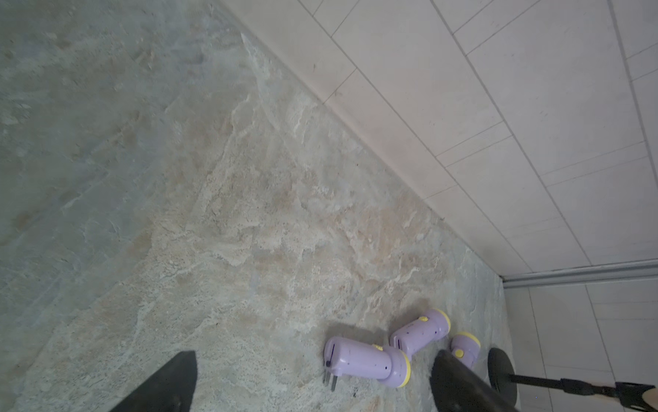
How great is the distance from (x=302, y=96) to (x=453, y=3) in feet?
0.777

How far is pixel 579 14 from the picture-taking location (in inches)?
13.53

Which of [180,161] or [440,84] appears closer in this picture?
[180,161]

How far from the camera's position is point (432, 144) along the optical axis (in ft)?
1.690

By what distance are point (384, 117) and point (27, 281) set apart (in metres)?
0.506

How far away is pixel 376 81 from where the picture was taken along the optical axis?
451mm

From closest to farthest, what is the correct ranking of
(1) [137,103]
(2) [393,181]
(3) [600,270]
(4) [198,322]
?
1. (4) [198,322]
2. (1) [137,103]
3. (2) [393,181]
4. (3) [600,270]

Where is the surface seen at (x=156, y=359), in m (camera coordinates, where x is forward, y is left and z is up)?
(0.190, 0.142, -0.118)

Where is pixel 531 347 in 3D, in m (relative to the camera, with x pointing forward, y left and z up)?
(0.718, -0.569, -0.374)

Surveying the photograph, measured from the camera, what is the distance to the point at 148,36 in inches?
10.68

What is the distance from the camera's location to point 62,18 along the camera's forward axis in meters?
0.222

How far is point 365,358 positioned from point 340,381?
4.4 centimetres

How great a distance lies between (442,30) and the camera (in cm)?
38.4

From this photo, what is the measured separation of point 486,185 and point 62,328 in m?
0.668

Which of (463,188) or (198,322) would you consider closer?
(198,322)

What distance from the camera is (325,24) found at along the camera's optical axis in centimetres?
40.0

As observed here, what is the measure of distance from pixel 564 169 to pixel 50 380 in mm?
729

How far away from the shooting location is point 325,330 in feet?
1.006

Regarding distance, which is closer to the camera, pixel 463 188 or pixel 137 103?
pixel 137 103

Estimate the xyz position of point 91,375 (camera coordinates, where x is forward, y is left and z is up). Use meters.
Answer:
(0.163, 0.173, -0.114)

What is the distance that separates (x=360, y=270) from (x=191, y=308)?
236 millimetres

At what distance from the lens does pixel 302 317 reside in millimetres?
290

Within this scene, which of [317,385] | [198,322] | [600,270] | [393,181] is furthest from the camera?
[600,270]
